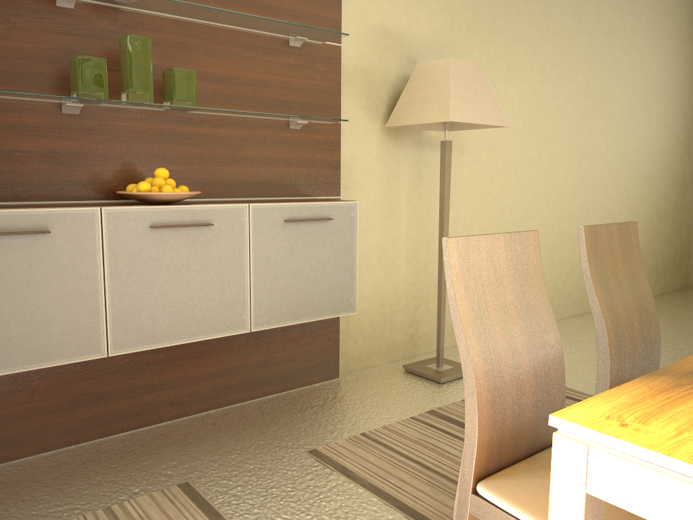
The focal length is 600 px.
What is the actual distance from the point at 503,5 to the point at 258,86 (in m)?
2.06

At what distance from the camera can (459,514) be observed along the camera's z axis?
1398 millimetres

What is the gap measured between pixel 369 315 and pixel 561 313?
211 cm

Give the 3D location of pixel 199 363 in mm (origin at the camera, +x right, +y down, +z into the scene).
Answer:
(-708, 502, 2900)

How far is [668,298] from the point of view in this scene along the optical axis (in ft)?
19.3

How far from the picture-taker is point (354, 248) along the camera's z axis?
2.98 m

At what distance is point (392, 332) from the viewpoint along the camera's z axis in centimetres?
375

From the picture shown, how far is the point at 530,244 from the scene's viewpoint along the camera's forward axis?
155 cm

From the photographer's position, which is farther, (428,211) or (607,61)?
(607,61)

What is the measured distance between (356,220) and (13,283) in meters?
1.52

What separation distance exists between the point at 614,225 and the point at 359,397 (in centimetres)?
173

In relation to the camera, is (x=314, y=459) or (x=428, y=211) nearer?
(x=314, y=459)

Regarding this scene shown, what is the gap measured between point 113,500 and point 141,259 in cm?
88

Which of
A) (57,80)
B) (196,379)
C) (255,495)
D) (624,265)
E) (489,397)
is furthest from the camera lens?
(196,379)

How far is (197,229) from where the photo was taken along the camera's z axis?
96.4 inches

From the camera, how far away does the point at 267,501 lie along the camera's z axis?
215 centimetres

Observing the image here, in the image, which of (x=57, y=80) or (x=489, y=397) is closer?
(x=489, y=397)

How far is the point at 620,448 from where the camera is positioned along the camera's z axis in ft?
2.75

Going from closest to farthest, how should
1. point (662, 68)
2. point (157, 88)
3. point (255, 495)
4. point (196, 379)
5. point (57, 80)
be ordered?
point (255, 495) → point (57, 80) → point (157, 88) → point (196, 379) → point (662, 68)

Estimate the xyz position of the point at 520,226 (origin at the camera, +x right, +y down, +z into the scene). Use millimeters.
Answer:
(1289, -249, 4456)

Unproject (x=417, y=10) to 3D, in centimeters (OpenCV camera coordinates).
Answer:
(42, -149, 358)

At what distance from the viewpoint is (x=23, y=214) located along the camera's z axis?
2045 mm

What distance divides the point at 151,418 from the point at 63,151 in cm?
125
